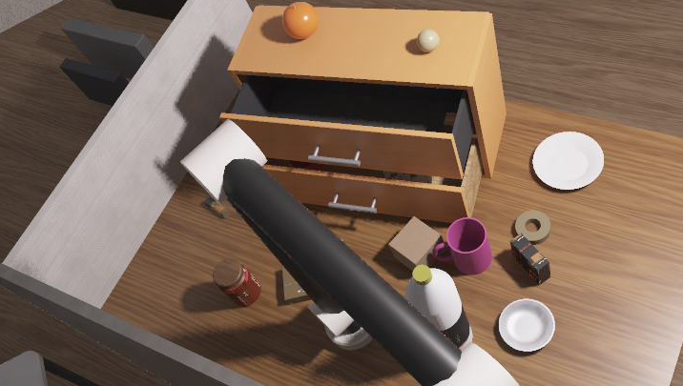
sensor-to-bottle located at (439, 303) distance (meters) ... 1.2
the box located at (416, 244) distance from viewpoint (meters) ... 1.5
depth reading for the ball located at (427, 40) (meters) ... 1.3
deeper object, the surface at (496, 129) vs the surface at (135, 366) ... surface at (135, 366)
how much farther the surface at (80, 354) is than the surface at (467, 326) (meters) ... 1.2
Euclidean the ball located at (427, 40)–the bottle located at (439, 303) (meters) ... 0.5
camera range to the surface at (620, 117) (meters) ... 2.4
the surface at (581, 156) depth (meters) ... 1.5
